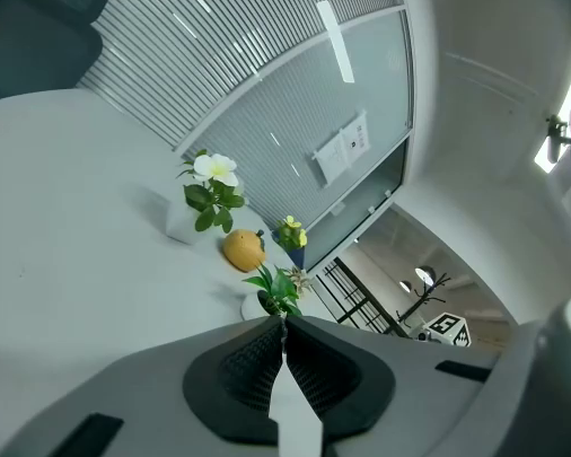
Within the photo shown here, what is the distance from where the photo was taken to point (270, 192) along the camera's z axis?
1.03 meters

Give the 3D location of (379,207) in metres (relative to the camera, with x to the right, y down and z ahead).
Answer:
(1.292, -0.298, 2.170)

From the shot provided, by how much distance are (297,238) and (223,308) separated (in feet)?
1.04

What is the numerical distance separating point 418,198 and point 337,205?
117.9 centimetres

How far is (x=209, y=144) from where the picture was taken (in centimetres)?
66.9

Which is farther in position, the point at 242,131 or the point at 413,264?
the point at 413,264

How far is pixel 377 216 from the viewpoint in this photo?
2.20 meters

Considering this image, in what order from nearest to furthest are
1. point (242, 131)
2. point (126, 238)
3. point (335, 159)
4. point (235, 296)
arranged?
point (126, 238), point (235, 296), point (242, 131), point (335, 159)

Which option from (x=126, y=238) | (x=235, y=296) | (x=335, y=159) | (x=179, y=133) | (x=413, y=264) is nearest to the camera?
(x=126, y=238)

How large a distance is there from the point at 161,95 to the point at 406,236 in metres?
3.71

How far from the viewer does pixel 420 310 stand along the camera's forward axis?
9.271ft

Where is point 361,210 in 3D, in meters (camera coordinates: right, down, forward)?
(1.048, -0.251, 2.235)

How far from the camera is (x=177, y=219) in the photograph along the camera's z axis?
0.736ft

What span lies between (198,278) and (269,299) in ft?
0.36

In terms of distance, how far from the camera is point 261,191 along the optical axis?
39.02 inches

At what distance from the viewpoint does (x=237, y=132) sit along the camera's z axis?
700 mm

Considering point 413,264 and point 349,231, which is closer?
point 349,231

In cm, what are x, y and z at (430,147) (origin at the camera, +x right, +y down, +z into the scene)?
(192.6, -108.8, 175.7)

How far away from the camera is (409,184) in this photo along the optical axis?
7.033 feet

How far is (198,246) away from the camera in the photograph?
286 mm

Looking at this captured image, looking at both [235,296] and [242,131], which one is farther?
[242,131]

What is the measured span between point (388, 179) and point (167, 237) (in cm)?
264.1

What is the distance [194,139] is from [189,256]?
1.902ft
